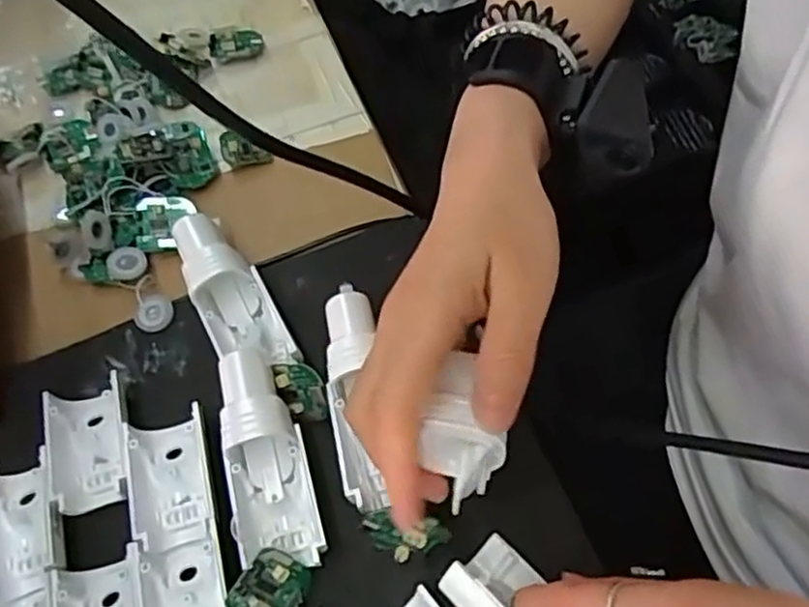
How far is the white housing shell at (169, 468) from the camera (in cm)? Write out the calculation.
Opposite edges: (194, 401), (145, 552)
Real size ≈ 6.9 cm
Size in the image = sqrt((194 - 145)^2 + (552 - 401)^2) = 159 px
Focal length ≈ 720 px
Distance from the camera = focal length * real size / size in the image = 720 * 6.9 / 159 = 31.2 cm
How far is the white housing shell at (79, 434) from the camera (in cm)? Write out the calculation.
Opposite edges: (111, 370), (116, 502)
Real size ≈ 6.0 cm
Size in the image = sqrt((116 - 111)^2 + (502 - 370)^2) = 132 px
Distance from the camera = focal length * real size / size in the image = 720 * 6.0 / 132 = 32.7 cm
